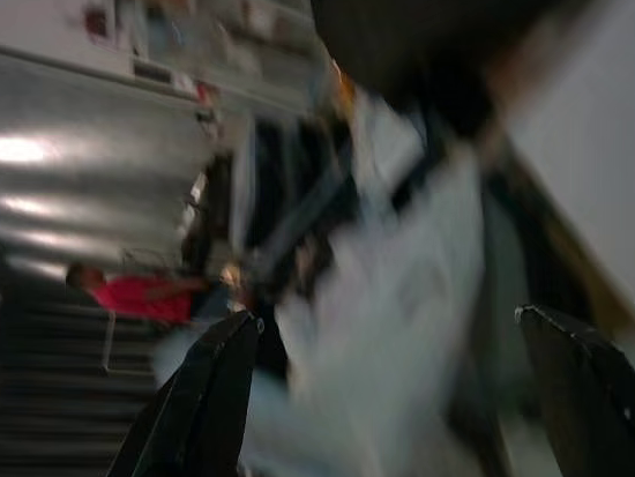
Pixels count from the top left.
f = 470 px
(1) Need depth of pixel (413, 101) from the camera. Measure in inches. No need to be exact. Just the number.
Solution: 12
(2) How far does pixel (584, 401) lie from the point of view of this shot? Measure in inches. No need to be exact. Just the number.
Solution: 3
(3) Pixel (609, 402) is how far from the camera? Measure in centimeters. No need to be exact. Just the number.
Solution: 7
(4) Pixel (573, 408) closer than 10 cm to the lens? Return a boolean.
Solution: True
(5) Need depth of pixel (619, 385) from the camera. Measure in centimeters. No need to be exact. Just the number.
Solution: 7
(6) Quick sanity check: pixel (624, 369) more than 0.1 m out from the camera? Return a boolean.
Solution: False
